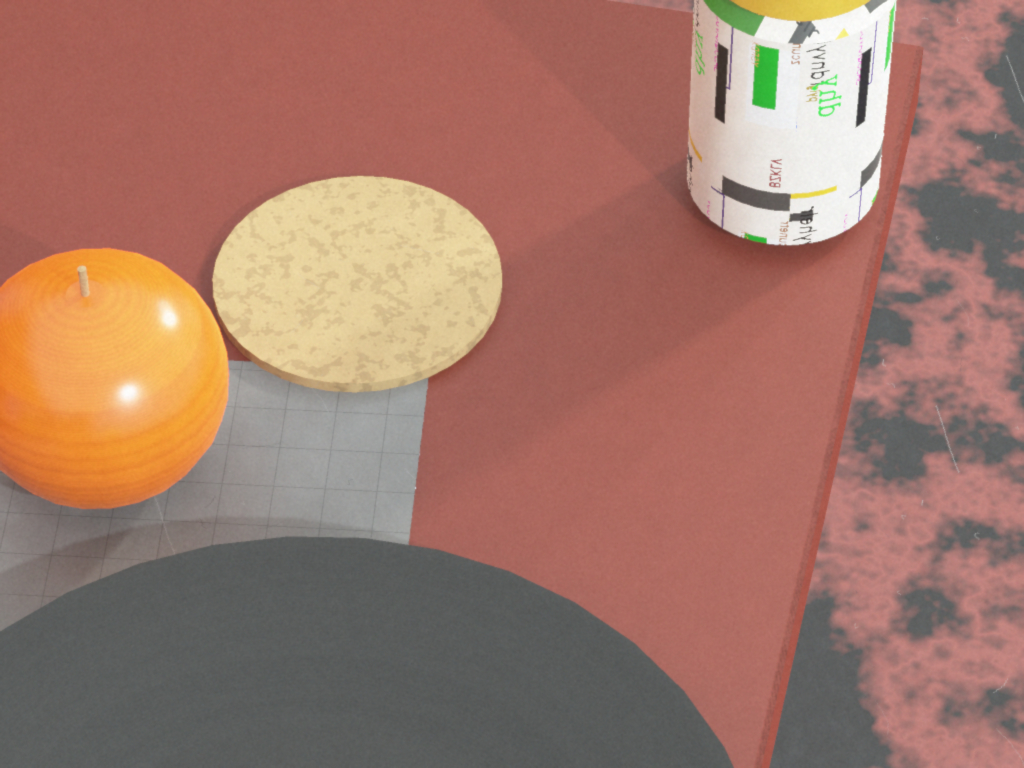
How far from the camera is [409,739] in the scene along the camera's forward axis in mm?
1002

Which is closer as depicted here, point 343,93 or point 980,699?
point 343,93

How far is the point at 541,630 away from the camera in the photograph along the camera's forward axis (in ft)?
3.306

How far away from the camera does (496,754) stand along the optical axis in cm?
99.5

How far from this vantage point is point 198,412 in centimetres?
103.3

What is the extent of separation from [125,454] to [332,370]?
0.095 meters

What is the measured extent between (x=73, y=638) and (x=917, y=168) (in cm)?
120.3

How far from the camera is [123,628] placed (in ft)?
3.319

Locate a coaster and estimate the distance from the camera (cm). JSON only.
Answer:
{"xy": [357, 284], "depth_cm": 112.2}

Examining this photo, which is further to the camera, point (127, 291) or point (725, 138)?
point (725, 138)

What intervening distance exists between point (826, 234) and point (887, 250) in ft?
3.175

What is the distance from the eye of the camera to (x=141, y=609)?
3.329 ft

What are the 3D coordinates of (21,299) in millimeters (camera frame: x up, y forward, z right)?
(24, 1030, -141)

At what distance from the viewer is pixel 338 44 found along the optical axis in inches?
47.41

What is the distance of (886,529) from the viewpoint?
1947 mm

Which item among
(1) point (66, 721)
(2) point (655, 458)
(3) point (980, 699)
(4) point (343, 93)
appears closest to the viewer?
(1) point (66, 721)

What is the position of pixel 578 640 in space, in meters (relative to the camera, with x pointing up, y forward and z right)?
(-0.072, 1.004, 0.019)

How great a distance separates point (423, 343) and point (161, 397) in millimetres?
111
